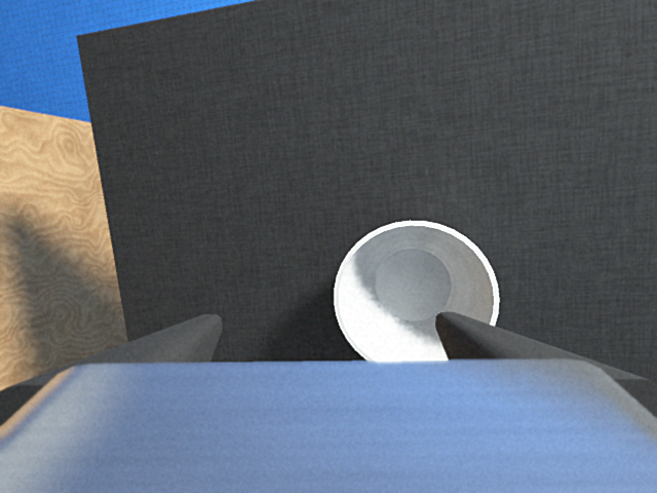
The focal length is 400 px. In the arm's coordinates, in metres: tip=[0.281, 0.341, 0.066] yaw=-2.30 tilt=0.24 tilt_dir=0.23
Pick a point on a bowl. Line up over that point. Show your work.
Bowl: at (411, 290)
Going straight down, the gripper lands at: (367, 252)
Error right in the image ≈ 0.030 m
Error up in the image ≈ -0.029 m
Image right, in the arm's axes = (cos(yaw), sin(yaw)) = (cos(-2.30), sin(-2.30)) = (-0.666, -0.746)
Image up, in the arm's axes = (-sin(yaw), cos(yaw)) = (0.746, -0.666)
Move = error right · image right + error up · image up = 0.030 · (-0.666, -0.746) + (-0.029) · (0.746, -0.666) = (-0.042, -0.003) m
New position = tip + move = (0.281, 0.341) + (-0.042, -0.003) = (0.239, 0.338) m
Length of the move = √((-0.042)² + (-0.003)²) = 0.042 m
Lined up before the move (within 0.02 m)? 0.042 ≥ 0.02, so no
